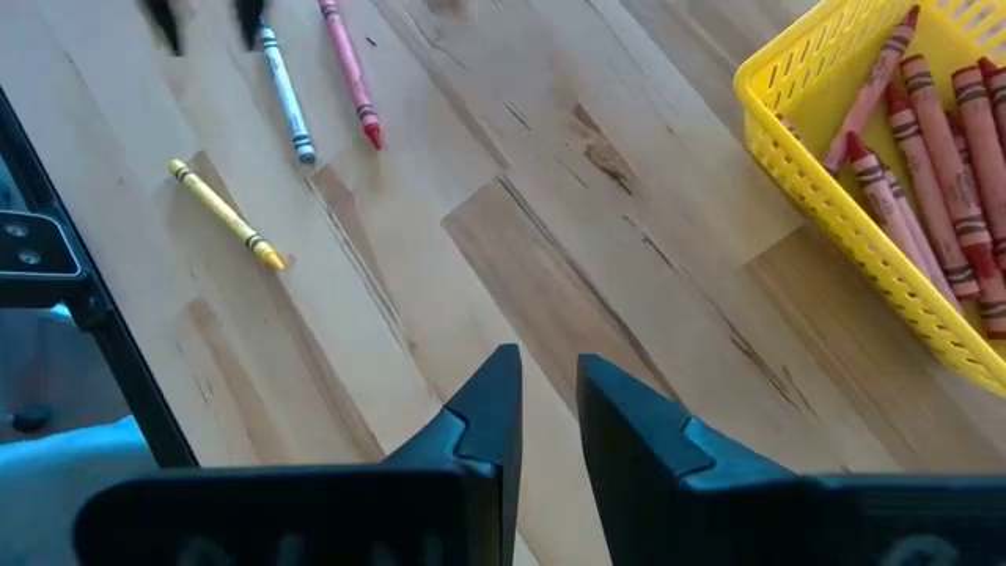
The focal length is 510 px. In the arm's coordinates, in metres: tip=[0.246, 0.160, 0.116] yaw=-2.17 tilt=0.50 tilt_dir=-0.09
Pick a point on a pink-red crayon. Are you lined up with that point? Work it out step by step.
Pink-red crayon: pixel (959, 272)
Where the gripper would land: (608, 344)
Gap right in the picture ≈ 0.135 m
Gap up in the picture ≈ 0.029 m
Picture right, in the arm's axes = (cos(yaw), sin(yaw)) = (cos(-2.17), sin(-2.17)) = (-0.564, -0.826)
Picture up, in the arm's axes = (-sin(yaw), cos(yaw)) = (0.826, -0.564)
Move = gap right · picture right + gap up · picture up = 0.135 · (-0.564, -0.826) + 0.029 · (0.826, -0.564) = (-0.052, -0.128) m
Goal = tip + move = (0.246, 0.160) + (-0.052, -0.128) = (0.194, 0.032) m
Distance to move = √((-0.052)² + (-0.128)²) = 0.138 m
Lined up (within 0.02 m)? 0.138 ≥ 0.02, so no
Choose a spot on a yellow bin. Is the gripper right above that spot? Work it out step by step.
Yellow bin: pixel (797, 80)
Where the gripper would land: (608, 344)
Gap right in the picture ≈ 0.078 m
Gap up in the picture ≈ 0.106 m
Picture right, in the arm's axes = (cos(yaw), sin(yaw)) = (cos(-2.17), sin(-2.17)) = (-0.564, -0.826)
Picture up, in the arm's axes = (-sin(yaw), cos(yaw)) = (0.826, -0.564)
Move = gap right · picture right + gap up · picture up = 0.078 · (-0.564, -0.826) + 0.106 · (0.826, -0.564) = (0.044, -0.124) m
Goal = tip + move = (0.246, 0.160) + (0.044, -0.124) = (0.290, 0.036) m
Distance to move = √(0.044² + (-0.124)²) = 0.132 m
Lined up (within 0.02 m)? 0.132 ≥ 0.02, so no
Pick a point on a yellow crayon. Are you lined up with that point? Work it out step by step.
Yellow crayon: pixel (263, 250)
Where the gripper would land: (608, 344)
Gap right in the picture ≈ -0.176 m
Gap up in the picture ≈ 0.046 m
Picture right, in the arm's axes = (cos(yaw), sin(yaw)) = (cos(-2.17), sin(-2.17)) = (-0.564, -0.826)
Picture up, in the arm's axes = (-sin(yaw), cos(yaw)) = (0.826, -0.564)
Move = gap right · picture right + gap up · picture up = -0.176 · (-0.564, -0.826) + 0.046 · (0.826, -0.564) = (0.137, 0.119) m
Goal = tip + move = (0.246, 0.160) + (0.137, 0.119) = (0.383, 0.279) m
Distance to move = √(0.137² + 0.119²) = 0.181 m
Lined up (within 0.02 m)? 0.181 ≥ 0.02, so no
